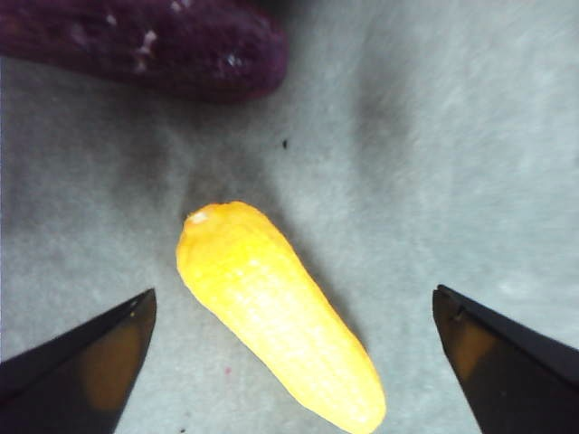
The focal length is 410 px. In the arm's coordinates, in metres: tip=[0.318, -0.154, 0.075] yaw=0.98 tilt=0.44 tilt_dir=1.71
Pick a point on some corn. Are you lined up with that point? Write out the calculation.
Corn: pixel (276, 312)
Going straight down, the gripper lands at: (275, 284)
Error right in the image ≈ 0.001 m
Error up in the image ≈ -0.011 m
Image right, in the arm's axes = (cos(yaw), sin(yaw)) = (cos(0.98), sin(0.98)) = (0.557, 0.830)
Image up, in the arm's axes = (-sin(yaw), cos(yaw)) = (-0.830, 0.557)
Move = error right × image right + error up × image up = 0.001 × (0.557, 0.830) + (-0.011) × (-0.830, 0.557) = (0.010, -0.005) m
Target = tip + move = (0.318, -0.154) + (0.010, -0.005) = (0.328, -0.159) m
Distance to move = √(0.010² + (-0.005)²) = 0.011 m
Lined up (within 0.02 m)? 0.011 < 0.02, so yes
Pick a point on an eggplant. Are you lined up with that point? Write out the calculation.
Eggplant: pixel (144, 44)
Going straight down, the gripper lands at: (275, 284)
Error right in the image ≈ -0.043 m
Error up in the image ≈ 0.084 m
Image right, in the arm's axes = (cos(yaw), sin(yaw)) = (cos(0.98), sin(0.98)) = (0.557, 0.830)
Image up, in the arm's axes = (-sin(yaw), cos(yaw)) = (-0.830, 0.557)
Move = error right × image right + error up × image up = -0.043 × (0.557, 0.830) + 0.084 × (-0.830, 0.557) = (-0.094, 0.011) m
Target = tip + move = (0.318, -0.154) + (-0.094, 0.011) = (0.224, -0.143) m
Distance to move = √((-0.094)² + 0.011²) = 0.095 m
Lined up (within 0.02 m)? 0.095 ≥ 0.02, so no
